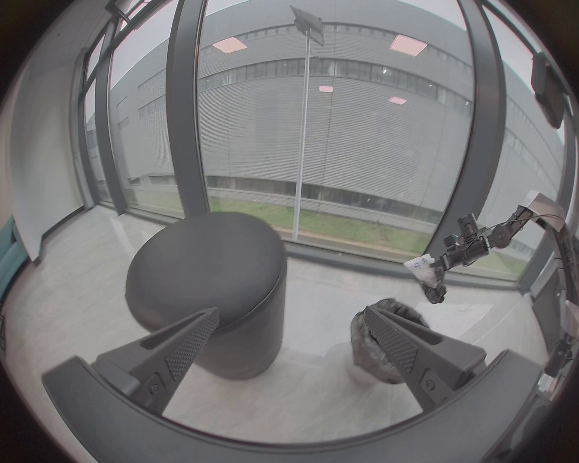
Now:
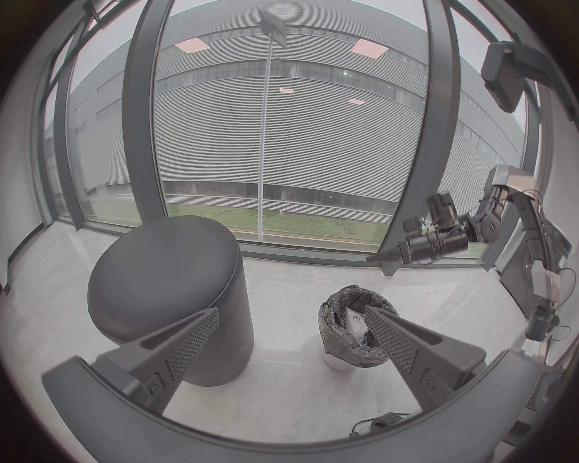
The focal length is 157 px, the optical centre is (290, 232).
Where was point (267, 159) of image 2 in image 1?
[306, 158]
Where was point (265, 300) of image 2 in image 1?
[295, 300]
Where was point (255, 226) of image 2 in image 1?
[291, 225]
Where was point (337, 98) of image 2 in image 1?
[377, 97]
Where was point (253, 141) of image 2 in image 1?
[293, 139]
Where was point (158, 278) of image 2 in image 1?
[199, 275]
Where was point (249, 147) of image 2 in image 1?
[288, 146]
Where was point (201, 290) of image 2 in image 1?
[245, 291]
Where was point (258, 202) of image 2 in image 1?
[295, 200]
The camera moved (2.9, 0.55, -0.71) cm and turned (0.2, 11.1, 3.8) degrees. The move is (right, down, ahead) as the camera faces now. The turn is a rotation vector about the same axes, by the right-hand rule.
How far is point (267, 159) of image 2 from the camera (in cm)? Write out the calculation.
In image 1: (306, 158)
Lens distortion: small
With the camera's turn undone = (306, 158) rotated by (-0.2, -11.1, -3.8) degrees = (271, 159)
Disparity in x = 271 - 267 = 4 px, too small to triangulate
Estimated depth ~ 67.8 cm
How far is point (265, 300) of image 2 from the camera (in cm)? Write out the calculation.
In image 1: (295, 300)
Lens distortion: small
With the camera's turn undone = (295, 300) rotated by (-0.2, -11.1, -3.8) degrees = (269, 302)
Disparity in x = 269 - 265 = 4 px, too small to triangulate
Estimated depth ~ 66.2 cm
